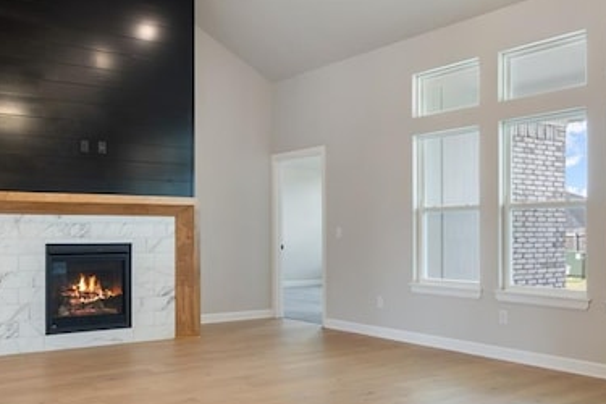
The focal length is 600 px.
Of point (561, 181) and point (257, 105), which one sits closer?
point (561, 181)

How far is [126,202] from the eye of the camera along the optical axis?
19.5 feet

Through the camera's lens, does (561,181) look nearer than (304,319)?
Yes

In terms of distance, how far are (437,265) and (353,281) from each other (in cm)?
112

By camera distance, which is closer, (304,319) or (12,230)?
(12,230)

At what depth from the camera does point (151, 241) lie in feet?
20.7

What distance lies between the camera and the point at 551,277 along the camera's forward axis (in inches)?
210

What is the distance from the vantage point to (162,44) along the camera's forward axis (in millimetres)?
6324

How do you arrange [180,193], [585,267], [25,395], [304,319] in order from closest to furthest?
[25,395], [585,267], [180,193], [304,319]

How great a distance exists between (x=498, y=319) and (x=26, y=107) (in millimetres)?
4753

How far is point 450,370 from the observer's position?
16.4ft

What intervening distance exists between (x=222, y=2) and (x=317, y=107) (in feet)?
5.49

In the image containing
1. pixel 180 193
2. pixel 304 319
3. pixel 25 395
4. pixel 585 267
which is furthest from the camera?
pixel 304 319

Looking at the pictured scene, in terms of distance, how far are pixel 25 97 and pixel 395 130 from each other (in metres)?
3.74

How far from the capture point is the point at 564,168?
5.34m

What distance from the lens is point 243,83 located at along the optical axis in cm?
791

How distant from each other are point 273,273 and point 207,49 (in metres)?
3.05

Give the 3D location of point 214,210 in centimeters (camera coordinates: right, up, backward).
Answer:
(-114, -12, -754)

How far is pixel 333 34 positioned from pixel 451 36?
4.36ft

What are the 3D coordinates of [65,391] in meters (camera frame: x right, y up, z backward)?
(-1.72, -1.37, -4.13)

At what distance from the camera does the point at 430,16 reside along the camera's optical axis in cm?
601

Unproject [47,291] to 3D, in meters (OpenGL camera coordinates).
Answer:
(-2.50, -0.88, -5.61)

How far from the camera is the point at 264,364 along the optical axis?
5127mm
